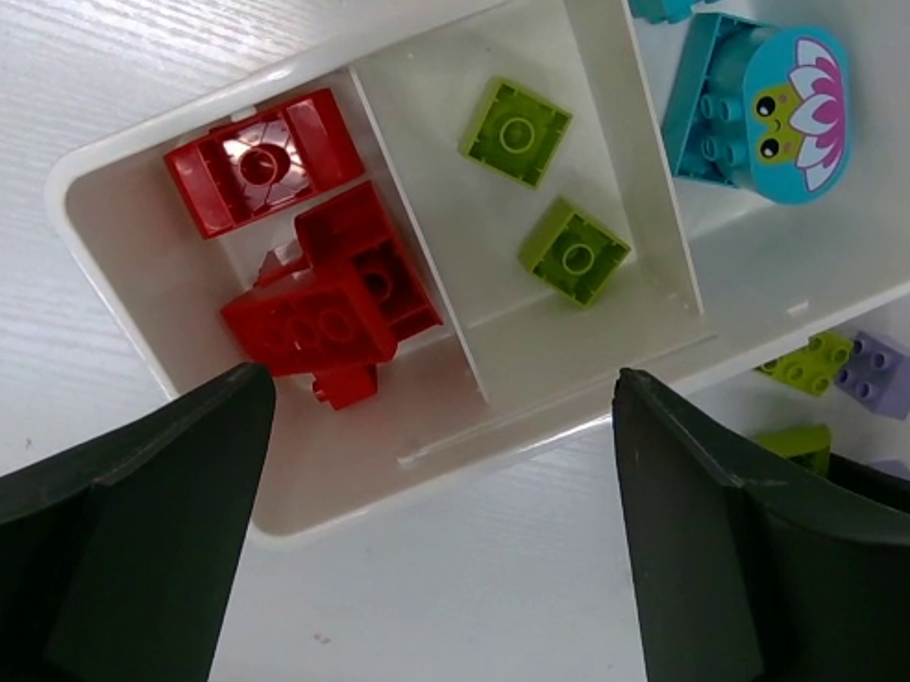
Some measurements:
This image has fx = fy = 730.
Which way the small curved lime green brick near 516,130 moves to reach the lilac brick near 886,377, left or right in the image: right.
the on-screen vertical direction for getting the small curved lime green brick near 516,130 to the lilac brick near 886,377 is down
